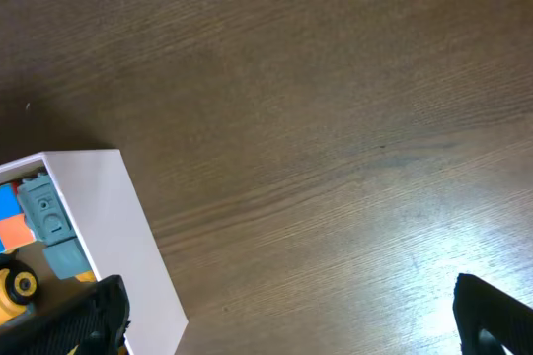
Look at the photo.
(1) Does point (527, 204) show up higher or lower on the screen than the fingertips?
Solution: higher
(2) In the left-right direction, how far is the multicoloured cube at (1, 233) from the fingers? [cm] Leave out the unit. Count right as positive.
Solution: -22.6
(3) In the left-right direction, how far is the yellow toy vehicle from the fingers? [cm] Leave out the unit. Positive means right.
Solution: -24.2
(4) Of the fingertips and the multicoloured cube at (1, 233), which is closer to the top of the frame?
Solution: the multicoloured cube at (1, 233)
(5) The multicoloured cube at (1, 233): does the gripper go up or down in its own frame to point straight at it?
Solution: down
